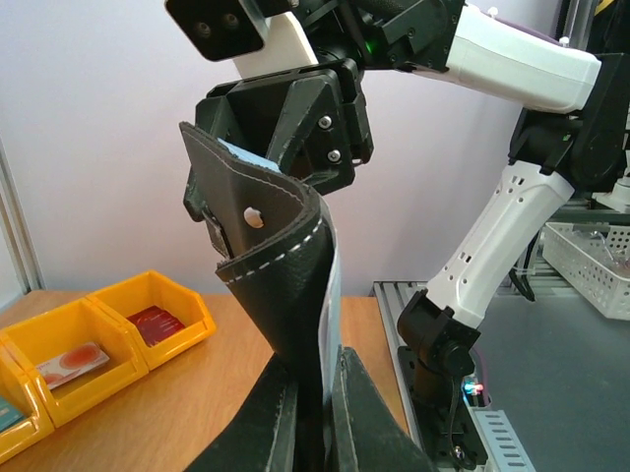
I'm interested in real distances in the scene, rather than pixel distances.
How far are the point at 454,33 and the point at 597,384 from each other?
20.90 inches

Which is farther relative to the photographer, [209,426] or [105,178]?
[105,178]

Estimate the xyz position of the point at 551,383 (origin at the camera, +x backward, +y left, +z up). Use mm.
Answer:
(-541, -341, -214)

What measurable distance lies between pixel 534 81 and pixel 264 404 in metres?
0.386

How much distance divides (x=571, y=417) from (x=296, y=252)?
23.07 inches

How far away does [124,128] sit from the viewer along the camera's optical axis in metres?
0.692

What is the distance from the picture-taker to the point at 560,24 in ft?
1.986

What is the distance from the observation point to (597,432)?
18.50 inches

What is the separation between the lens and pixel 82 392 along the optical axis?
47.9cm

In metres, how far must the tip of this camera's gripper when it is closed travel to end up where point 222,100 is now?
0.177

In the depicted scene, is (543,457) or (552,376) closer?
(543,457)

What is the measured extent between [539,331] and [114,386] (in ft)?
2.185

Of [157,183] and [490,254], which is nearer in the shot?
[490,254]

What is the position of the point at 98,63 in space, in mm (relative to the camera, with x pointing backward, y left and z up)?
(-652, 364, 290)

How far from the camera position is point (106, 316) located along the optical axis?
56.5 cm

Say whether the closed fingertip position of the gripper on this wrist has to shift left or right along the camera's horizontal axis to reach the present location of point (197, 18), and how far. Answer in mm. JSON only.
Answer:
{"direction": "left", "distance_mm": 58}

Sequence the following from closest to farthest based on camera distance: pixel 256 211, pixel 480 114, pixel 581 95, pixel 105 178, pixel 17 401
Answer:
pixel 256 211, pixel 581 95, pixel 17 401, pixel 480 114, pixel 105 178

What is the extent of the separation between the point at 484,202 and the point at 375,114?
278 millimetres

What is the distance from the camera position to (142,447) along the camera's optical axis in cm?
45.4

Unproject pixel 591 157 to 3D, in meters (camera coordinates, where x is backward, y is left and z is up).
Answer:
(-0.376, -0.275, 0.074)

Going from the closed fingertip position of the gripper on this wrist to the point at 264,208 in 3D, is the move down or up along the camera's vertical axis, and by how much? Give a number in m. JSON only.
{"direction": "up", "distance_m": 0.040}

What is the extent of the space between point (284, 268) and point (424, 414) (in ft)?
1.623

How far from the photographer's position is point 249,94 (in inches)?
8.56

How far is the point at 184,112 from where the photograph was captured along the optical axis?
0.681 meters

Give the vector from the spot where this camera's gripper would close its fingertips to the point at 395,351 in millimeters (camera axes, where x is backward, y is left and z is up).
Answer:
(-516, -132, -155)

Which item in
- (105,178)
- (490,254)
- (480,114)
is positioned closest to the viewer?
(490,254)

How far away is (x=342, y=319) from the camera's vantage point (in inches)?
27.36
